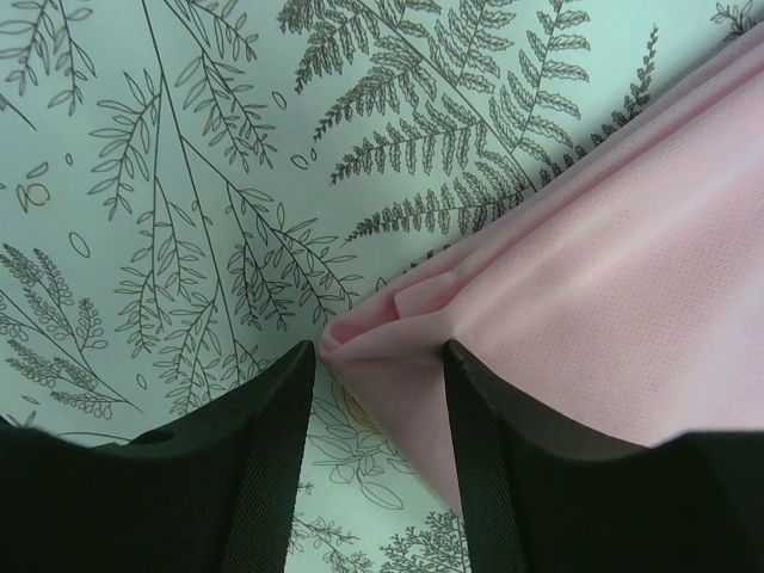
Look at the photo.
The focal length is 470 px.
Measured sideways from the fingers, the position of the pink cloth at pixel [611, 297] is 7.2 centimetres to the right.
The along-axis distance from the fingertips to the pink cloth works out to 0.9 centimetres.
